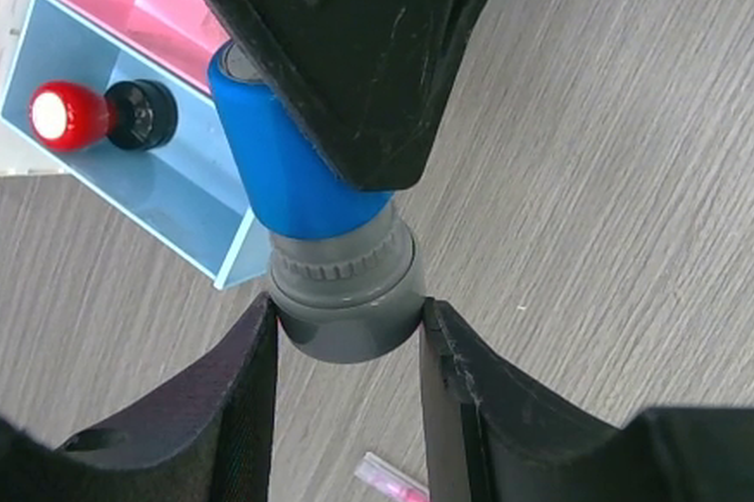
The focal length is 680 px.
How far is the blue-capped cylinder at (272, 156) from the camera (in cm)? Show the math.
Actual span ≈ 3.3 cm
Edge pixels: (214, 101), (350, 231)
Span in pixels = √((350 − 214)² + (231 − 101)²) = 188 px
Depth = focal length × actual span ÷ span in pixels = 680 × 3.3 ÷ 188 = 11.9 cm
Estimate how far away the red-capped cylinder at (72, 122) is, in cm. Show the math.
Actual span ≈ 3.4 cm
Edge pixels: (72, 83), (72, 150)
Span in pixels = 150 − 83 = 67 px
Depth = focal length × actual span ÷ span in pixels = 680 × 3.4 ÷ 67 = 34.5 cm
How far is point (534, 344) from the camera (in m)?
0.34
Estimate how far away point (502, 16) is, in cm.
32.7
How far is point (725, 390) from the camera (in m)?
0.30
